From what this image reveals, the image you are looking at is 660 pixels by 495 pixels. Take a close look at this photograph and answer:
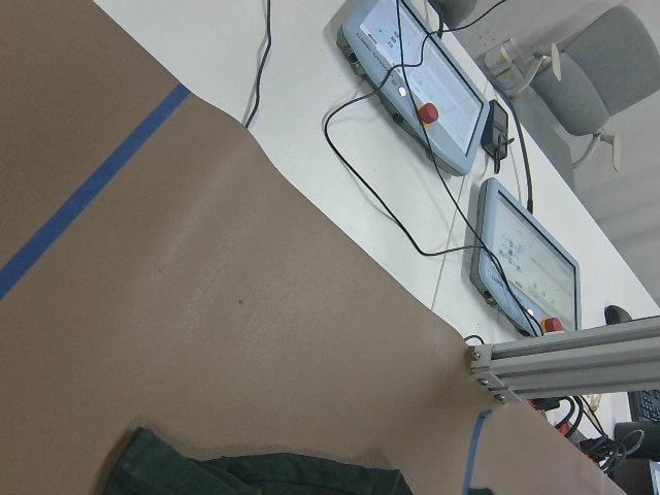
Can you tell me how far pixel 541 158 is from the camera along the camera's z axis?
3.509 ft

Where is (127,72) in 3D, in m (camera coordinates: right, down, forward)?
(-0.141, -0.124, 0.333)

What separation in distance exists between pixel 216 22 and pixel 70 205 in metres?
0.35

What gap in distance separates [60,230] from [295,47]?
44.8 centimetres

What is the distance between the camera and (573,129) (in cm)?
216.2

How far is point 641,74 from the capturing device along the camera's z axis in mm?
1976

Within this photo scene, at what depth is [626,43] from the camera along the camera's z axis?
1906 millimetres

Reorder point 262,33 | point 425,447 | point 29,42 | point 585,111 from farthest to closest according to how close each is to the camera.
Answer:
point 585,111
point 262,33
point 425,447
point 29,42

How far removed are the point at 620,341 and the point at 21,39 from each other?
19.03 inches

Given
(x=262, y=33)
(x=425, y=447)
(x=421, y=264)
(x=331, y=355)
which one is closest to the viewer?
(x=331, y=355)

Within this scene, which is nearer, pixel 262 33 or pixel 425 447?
pixel 425 447

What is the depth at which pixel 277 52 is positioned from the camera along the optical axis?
0.60 metres

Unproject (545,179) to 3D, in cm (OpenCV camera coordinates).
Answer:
(46.8, -15.4, 104.7)

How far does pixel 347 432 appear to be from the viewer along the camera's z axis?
1.206 feet

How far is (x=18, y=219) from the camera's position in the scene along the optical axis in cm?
26.3

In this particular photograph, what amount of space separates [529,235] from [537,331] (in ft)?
0.60

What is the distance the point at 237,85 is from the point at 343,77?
193 mm

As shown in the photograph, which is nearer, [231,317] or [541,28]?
[231,317]

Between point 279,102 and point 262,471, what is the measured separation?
1.381 feet

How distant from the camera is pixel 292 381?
1.146 ft

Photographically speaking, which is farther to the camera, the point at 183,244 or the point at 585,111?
the point at 585,111

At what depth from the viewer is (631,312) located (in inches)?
46.15

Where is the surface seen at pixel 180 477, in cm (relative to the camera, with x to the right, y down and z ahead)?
(-8.5, 12.9, 27.2)
